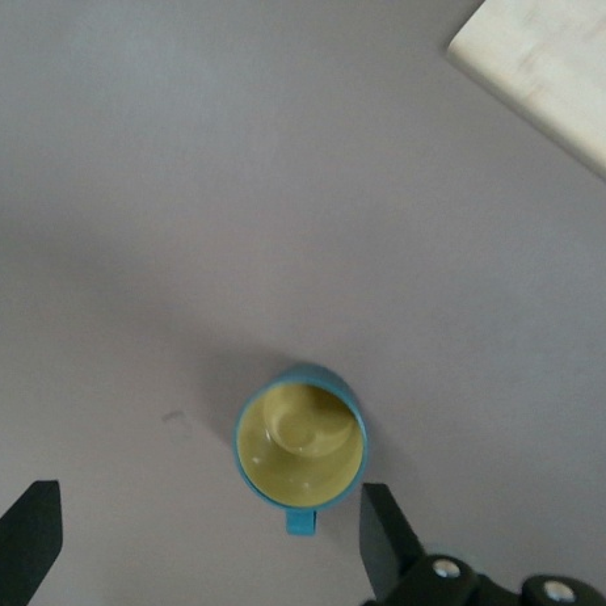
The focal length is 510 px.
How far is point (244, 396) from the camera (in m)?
0.414
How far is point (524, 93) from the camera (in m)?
0.353
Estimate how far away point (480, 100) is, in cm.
37.2
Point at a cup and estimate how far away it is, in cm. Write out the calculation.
Pixel: (301, 432)
Edge pixels: (253, 489), (357, 402)
Size in the image = √((357 − 253)² + (489 − 402)²) = 136 px
Physical size ≈ 10.0 cm
Distance = focal length × physical size / size in the image = 510 × 10.0 / 136 = 37.5 cm
